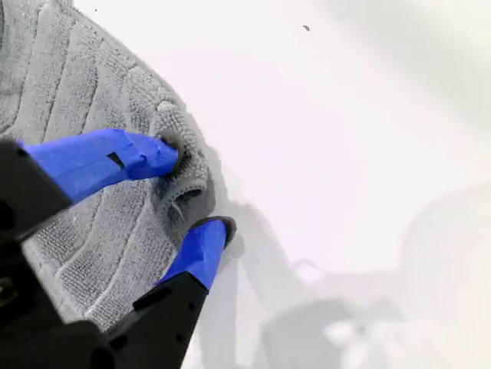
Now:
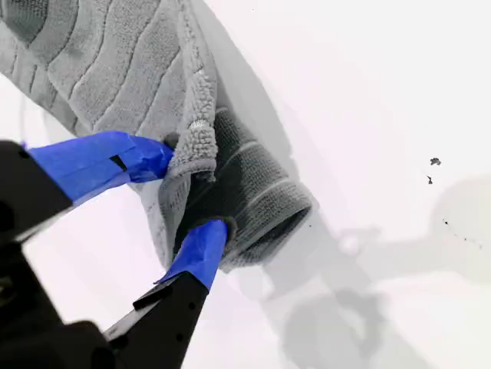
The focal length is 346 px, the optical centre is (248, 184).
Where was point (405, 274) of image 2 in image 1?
out of view
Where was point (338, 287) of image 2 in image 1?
out of view
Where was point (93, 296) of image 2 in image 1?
out of view
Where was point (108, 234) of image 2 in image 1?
out of view
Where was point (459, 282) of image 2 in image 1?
out of view
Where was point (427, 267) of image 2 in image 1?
out of view
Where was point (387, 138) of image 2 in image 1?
out of view
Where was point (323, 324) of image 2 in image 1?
out of view
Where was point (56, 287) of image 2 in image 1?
out of view
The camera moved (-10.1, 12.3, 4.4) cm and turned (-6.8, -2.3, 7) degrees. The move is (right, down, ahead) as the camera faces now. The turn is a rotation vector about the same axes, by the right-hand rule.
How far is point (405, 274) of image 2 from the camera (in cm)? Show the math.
In image 1: out of view, so can't triangulate
Depth: about 17.8 cm
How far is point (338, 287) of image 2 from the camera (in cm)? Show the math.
In image 1: out of view, so can't triangulate
Depth: about 19.3 cm
